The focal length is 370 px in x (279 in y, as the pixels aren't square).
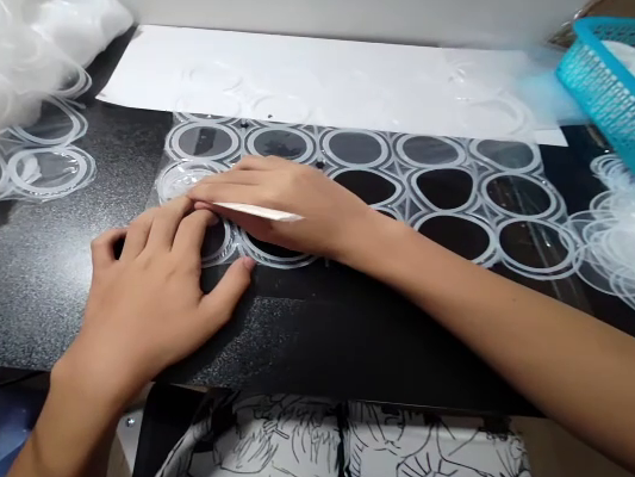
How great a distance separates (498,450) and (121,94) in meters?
0.533

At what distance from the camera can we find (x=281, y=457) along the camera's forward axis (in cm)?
36.4

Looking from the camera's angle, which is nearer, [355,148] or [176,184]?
[176,184]

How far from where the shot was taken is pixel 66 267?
0.251m

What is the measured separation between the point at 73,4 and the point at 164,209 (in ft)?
1.070

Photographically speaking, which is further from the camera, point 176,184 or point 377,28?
point 377,28

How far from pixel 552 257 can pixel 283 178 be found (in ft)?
0.804

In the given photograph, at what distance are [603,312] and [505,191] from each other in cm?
14.0

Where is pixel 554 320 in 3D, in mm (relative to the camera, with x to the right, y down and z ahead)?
(129, 59, 263)

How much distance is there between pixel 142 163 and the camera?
12.01 inches

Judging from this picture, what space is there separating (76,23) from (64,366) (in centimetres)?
41.2

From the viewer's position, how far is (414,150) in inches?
15.09

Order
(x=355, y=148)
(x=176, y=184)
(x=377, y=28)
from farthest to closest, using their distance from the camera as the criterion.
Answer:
(x=377, y=28) > (x=355, y=148) > (x=176, y=184)

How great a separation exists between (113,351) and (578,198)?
461 mm

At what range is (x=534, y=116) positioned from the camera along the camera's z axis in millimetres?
435

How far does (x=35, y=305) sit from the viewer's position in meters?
0.236

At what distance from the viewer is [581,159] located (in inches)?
17.62

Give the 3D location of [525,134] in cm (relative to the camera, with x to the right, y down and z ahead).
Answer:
(20.0, -14.1, 42.1)

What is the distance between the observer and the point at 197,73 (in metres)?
0.366

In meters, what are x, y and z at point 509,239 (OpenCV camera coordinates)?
(0.153, -0.003, 0.363)

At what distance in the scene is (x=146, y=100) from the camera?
13.04 inches

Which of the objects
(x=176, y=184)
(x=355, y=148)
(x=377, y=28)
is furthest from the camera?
(x=377, y=28)
